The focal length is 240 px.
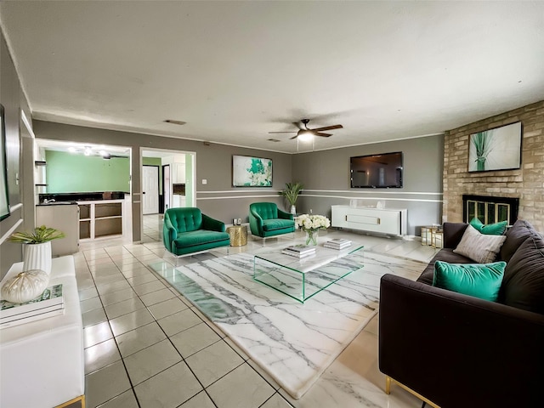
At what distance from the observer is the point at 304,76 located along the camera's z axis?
8.19 ft

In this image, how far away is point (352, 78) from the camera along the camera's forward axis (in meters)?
2.54

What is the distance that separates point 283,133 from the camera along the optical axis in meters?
5.06

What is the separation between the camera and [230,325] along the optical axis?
215 centimetres

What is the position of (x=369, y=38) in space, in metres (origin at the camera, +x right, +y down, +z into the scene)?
(0.74, -1.26, 1.86)

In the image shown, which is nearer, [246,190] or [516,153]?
[516,153]

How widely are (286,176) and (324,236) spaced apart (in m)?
2.89

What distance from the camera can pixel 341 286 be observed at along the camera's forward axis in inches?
117

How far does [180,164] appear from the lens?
8.56m

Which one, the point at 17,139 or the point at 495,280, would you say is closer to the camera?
the point at 495,280

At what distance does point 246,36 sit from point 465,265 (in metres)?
2.15

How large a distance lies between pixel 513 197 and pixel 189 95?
473 centimetres

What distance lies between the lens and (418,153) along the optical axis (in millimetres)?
5387

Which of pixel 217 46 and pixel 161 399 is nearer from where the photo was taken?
pixel 161 399

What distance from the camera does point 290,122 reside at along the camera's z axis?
4.21m

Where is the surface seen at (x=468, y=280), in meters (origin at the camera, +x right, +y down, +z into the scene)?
(1.09, 0.42, 1.34)

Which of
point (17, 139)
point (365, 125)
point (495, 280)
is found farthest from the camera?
point (365, 125)

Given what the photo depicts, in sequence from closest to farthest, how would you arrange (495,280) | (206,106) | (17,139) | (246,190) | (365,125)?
(495,280) → (17,139) → (206,106) → (365,125) → (246,190)

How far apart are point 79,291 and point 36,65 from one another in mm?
2388

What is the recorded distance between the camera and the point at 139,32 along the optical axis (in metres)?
1.80

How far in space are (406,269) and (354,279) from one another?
954mm

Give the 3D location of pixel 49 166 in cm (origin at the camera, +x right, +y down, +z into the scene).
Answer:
(-632, -108, 691)

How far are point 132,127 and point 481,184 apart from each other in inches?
251
